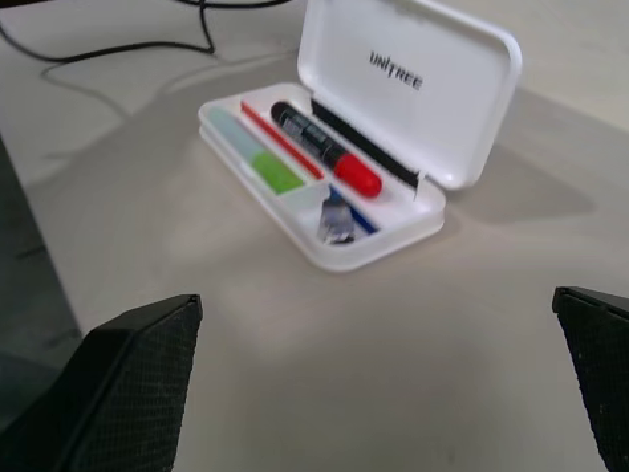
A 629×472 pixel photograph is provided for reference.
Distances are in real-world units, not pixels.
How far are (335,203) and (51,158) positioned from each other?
0.219 metres

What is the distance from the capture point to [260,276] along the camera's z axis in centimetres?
28.1

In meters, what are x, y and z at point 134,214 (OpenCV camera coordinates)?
(-0.111, -0.013, 0.330)

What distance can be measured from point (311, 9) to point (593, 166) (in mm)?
227

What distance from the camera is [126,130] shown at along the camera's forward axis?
0.413m

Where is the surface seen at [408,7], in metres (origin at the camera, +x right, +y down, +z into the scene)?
(0.056, -0.137, 0.317)

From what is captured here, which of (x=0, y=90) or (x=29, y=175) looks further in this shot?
(x=0, y=90)

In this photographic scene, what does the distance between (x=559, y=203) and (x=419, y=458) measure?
197 millimetres

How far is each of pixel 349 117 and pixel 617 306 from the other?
308 millimetres

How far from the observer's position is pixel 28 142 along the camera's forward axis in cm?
40.4

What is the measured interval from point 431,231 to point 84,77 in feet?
1.182

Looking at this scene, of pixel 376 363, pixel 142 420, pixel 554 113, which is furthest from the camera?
pixel 554 113

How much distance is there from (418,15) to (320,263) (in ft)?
0.518

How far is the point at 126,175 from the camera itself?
1.197 feet

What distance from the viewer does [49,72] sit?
49.9 centimetres

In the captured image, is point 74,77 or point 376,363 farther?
point 74,77

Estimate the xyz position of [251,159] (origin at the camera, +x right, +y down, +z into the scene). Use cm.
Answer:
(-4.0, -4.9, 34.3)

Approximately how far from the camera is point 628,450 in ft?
0.243

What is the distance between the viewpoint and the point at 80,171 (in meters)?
0.370

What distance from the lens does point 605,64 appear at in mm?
481

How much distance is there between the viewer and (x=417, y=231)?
29.2 centimetres

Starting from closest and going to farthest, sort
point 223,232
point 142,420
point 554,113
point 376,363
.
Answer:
point 142,420, point 376,363, point 223,232, point 554,113

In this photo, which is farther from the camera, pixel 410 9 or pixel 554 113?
pixel 554 113
